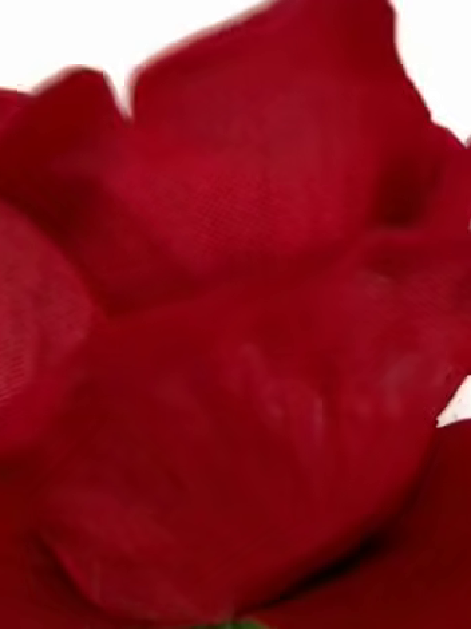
The distance from the camera to the spot at pixel (163, 27) is 4 inches.
Along the camera's viewing axis, the spot at pixel (0, 75) is 4 inches out.
The z-distance from the camera to the spot at pixel (137, 16) is 4 inches.
Looking through the camera, the spot at pixel (238, 6) is about 4 inches away.
The real-world distance between the spot at pixel (142, 8) and the spot at pixel (0, 75) is approximately 1 inch.
As far as I can tell, the spot at pixel (458, 78) is 4 inches from the camera.
The estimated depth of the spot at pixel (142, 8) from the camera is 4 inches.
